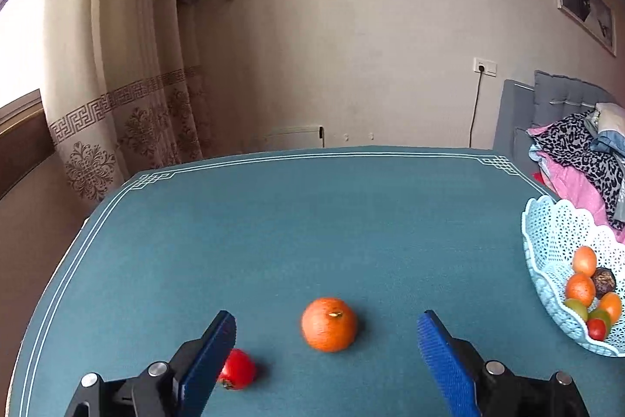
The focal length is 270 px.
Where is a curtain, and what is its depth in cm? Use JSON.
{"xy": [124, 90], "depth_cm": 43.8}
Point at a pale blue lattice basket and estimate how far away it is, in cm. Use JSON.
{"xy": [548, 237], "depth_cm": 23.9}
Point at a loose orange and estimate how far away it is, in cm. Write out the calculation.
Position in the image: (329, 324)
Endpoints: (300, 325), (357, 325)
Size in the image = 357 - 300 = 57 px
Real size ≈ 3.9 cm
Distance = focal length * real size / size in the image = 270 * 3.9 / 57 = 18.5 cm
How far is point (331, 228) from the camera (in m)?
0.286
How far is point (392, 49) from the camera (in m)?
1.051
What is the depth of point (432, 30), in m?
0.971
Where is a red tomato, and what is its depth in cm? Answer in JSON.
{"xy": [237, 369], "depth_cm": 15.4}
